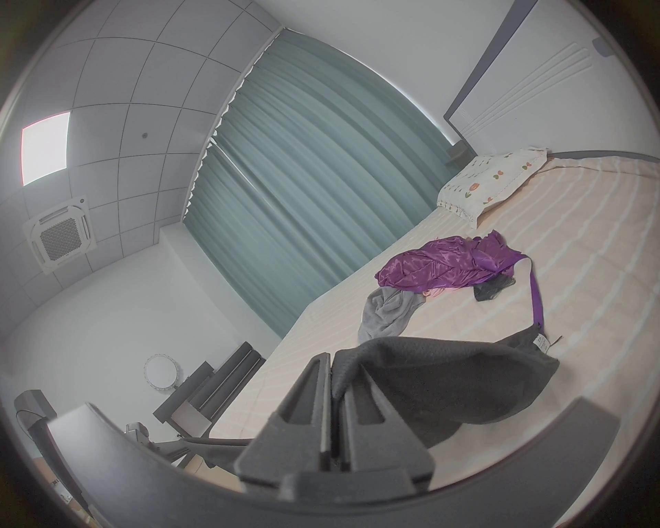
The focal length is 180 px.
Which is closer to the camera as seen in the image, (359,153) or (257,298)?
(359,153)

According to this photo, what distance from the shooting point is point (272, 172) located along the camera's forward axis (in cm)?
174.0

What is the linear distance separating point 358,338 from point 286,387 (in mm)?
390

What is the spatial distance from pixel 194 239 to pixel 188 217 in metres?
0.40

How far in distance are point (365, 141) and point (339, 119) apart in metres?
0.32

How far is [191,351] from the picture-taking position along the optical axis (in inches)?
79.29

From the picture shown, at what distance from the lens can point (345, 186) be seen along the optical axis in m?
1.57

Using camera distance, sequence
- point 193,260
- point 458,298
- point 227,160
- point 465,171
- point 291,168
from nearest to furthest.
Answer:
point 458,298 → point 465,171 → point 291,168 → point 227,160 → point 193,260

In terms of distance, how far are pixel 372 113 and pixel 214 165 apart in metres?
2.06

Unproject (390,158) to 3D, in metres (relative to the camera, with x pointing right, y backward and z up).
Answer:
(0.525, -1.352, 0.908)

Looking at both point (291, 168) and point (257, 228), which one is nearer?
point (291, 168)

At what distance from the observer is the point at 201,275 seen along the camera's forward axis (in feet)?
8.03

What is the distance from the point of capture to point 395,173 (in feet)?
4.56

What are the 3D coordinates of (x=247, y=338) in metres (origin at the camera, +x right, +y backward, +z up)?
(-1.259, -2.456, -1.131)

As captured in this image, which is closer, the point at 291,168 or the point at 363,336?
the point at 363,336

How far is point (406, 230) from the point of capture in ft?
5.06

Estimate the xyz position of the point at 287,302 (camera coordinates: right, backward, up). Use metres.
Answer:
(-0.598, -2.439, -0.535)

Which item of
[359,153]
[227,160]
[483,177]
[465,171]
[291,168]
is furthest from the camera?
[227,160]

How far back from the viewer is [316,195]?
5.548 ft

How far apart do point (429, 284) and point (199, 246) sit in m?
3.39

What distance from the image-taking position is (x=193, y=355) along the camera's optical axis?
200.2 centimetres

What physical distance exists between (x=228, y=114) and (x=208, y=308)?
277.2 centimetres

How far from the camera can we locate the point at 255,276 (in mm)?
2457
